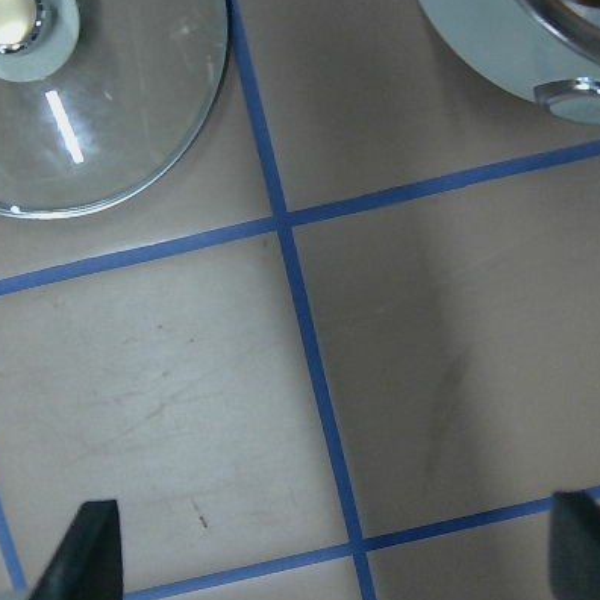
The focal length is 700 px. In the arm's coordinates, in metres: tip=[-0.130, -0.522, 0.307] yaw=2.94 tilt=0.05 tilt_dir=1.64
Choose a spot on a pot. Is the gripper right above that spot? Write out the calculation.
Pot: pixel (514, 34)
Spot straight below the gripper: (288, 278)
Error right in the image ~ 0.107 m
Error up in the image ~ 0.138 m
Image right, in the arm's axes = (cos(yaw), sin(yaw)) = (cos(2.94), sin(2.94)) = (-0.980, 0.200)
Image up, in the arm's axes = (-sin(yaw), cos(yaw)) = (-0.200, -0.980)
Move = error right * image right + error up * image up = 0.107 * (-0.980, 0.200) + 0.138 * (-0.200, -0.980) = (-0.132, -0.114) m
Target = tip + move = (-0.130, -0.522) + (-0.132, -0.114) = (-0.262, -0.636) m
Length of the move = sqrt((-0.132)**2 + (-0.114)**2) = 0.174 m
Lined up (within 0.02 m)? 0.174 >= 0.02, so no
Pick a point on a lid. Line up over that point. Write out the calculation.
Lid: pixel (28, 46)
Spot straight below the gripper: (288, 278)
Error right in the image ~ -0.143 m
Error up in the image ~ 0.141 m
Image right, in the arm's axes = (cos(yaw), sin(yaw)) = (cos(2.94), sin(2.94)) = (-0.980, 0.200)
Image up, in the arm's axes = (-sin(yaw), cos(yaw)) = (-0.200, -0.980)
Move = error right * image right + error up * image up = -0.143 * (-0.980, 0.200) + 0.141 * (-0.200, -0.980) = (0.112, -0.167) m
Target = tip + move = (-0.130, -0.522) + (0.112, -0.167) = (-0.018, -0.689) m
Length of the move = sqrt(0.112**2 + (-0.167)**2) = 0.201 m
Lined up to begin with (within 0.02 m)? 0.201 >= 0.02, so no
